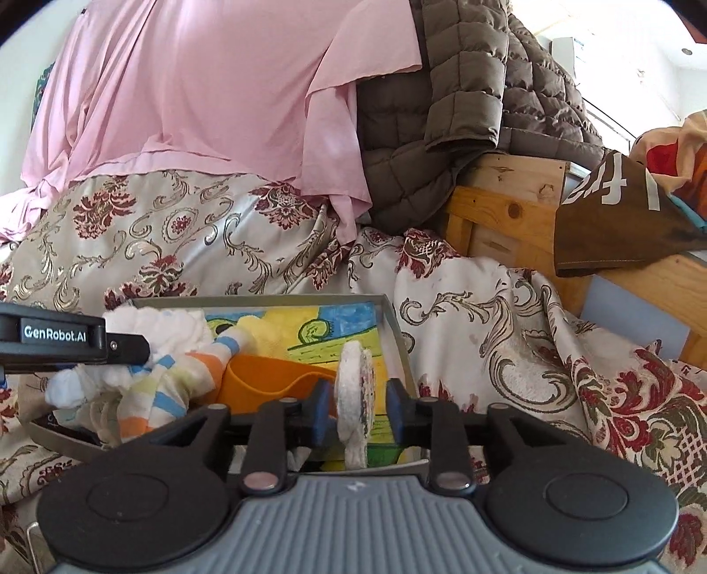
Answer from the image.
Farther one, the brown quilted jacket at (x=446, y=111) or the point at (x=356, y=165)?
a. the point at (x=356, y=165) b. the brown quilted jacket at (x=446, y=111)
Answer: a
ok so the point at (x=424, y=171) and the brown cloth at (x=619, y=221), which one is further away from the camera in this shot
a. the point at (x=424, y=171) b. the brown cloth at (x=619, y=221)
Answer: a
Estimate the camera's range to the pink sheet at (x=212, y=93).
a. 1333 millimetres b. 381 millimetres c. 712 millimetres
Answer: c
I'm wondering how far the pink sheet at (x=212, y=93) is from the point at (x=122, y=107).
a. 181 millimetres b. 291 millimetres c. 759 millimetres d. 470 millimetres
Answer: b
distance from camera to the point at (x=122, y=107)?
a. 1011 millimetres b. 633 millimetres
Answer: b
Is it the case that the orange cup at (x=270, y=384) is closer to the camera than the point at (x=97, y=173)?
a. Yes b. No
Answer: a
